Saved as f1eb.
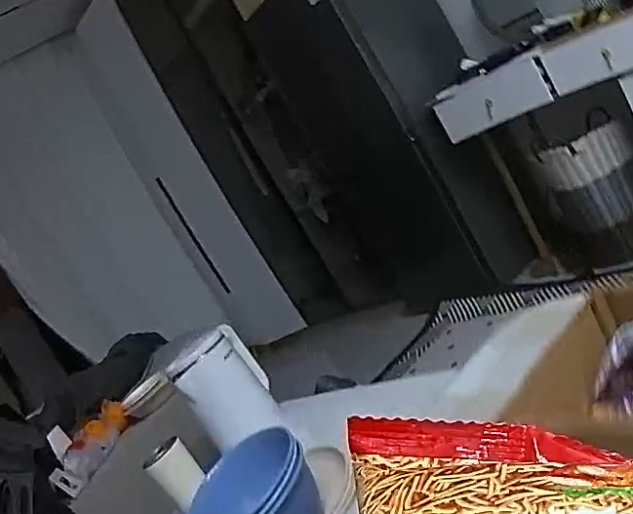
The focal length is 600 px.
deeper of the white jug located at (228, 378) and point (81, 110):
point (81, 110)
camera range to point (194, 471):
1.0 m
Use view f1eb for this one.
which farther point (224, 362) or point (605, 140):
point (605, 140)
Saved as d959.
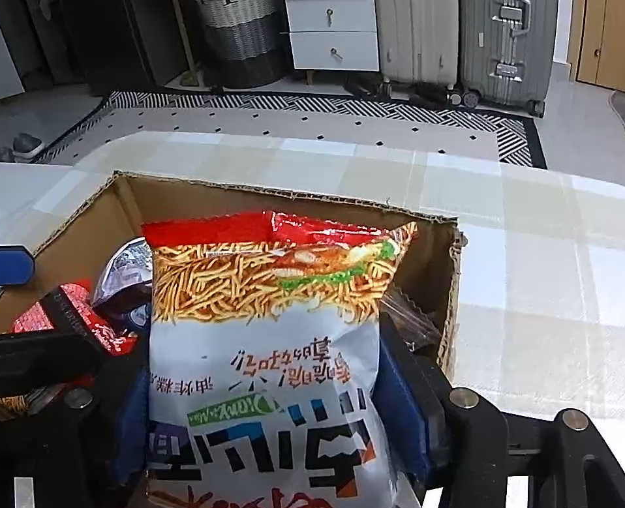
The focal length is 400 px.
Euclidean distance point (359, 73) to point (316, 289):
1.6 m
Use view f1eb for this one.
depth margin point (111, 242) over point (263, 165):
0.6 m
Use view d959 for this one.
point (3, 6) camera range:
1.6 m
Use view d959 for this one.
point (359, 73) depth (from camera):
1.5 m
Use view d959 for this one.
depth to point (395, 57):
1.3 m
